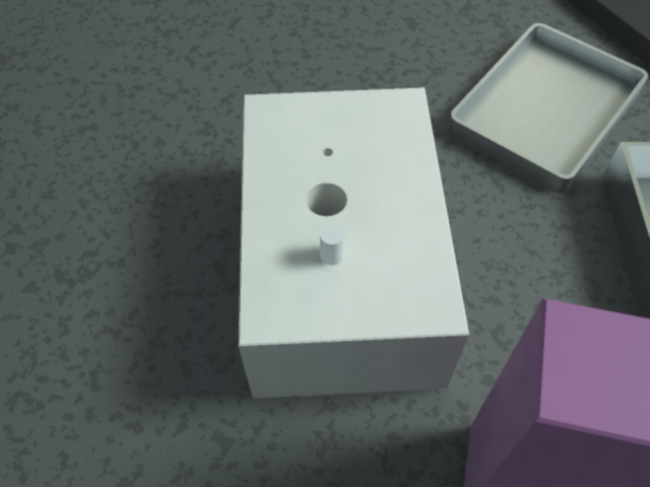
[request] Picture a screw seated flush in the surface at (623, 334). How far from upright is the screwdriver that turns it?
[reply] Around 0 deg
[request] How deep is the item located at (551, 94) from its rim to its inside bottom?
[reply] Around 0.9 centimeters
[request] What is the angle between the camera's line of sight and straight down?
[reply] Around 33 deg
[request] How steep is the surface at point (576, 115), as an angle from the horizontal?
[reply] Around 0 deg
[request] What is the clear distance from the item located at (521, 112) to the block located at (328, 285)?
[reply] Around 2.6 centimeters
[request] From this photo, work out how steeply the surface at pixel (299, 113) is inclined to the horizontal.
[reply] Around 0 deg
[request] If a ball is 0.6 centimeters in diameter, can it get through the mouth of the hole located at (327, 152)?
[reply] No
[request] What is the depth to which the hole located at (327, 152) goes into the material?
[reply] Around 0.4 centimeters
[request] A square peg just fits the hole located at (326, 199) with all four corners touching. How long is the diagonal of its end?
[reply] Around 1.5 centimeters
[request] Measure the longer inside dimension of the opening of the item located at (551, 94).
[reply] Around 8.1 centimeters
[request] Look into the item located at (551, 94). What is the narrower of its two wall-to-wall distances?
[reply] Around 5.9 centimeters
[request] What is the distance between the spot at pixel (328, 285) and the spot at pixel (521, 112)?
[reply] Around 16.0 centimeters
